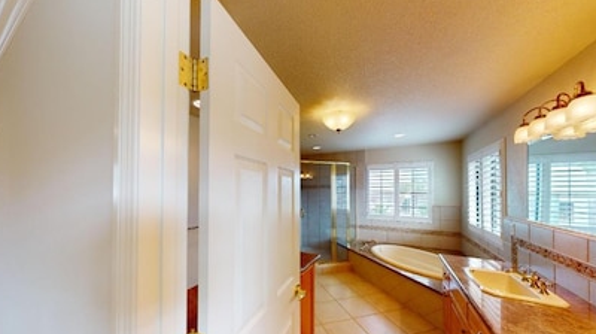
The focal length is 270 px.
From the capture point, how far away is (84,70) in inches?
29.2

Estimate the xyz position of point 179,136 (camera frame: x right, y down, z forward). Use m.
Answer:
(-0.29, -0.07, 0.65)

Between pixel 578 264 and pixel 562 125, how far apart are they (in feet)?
2.62

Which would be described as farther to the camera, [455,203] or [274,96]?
[455,203]

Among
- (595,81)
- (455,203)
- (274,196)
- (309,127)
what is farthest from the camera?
(455,203)

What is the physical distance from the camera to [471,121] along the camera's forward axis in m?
3.25

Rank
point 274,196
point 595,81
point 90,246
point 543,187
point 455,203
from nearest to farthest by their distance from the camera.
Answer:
point 90,246 < point 274,196 < point 595,81 < point 543,187 < point 455,203

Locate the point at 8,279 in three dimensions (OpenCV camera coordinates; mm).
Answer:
(-1400, 546, 1224)

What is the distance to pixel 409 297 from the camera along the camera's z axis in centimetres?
301

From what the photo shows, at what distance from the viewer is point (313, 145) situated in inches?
182

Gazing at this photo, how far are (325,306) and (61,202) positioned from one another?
9.50 ft

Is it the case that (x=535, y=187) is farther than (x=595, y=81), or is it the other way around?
(x=535, y=187)

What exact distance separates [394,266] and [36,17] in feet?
12.5

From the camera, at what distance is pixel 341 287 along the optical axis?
3.66 m

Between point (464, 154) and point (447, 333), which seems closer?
point (447, 333)

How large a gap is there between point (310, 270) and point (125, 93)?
194 cm

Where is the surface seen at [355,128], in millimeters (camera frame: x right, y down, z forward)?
(713, -460, 3588)

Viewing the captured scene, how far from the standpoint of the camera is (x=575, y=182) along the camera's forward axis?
5.43 feet

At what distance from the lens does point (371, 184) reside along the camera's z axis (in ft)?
16.0

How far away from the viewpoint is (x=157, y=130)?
1.97 ft

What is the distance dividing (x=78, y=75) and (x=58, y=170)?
0.99 ft

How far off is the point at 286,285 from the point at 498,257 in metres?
2.68

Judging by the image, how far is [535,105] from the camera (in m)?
2.20
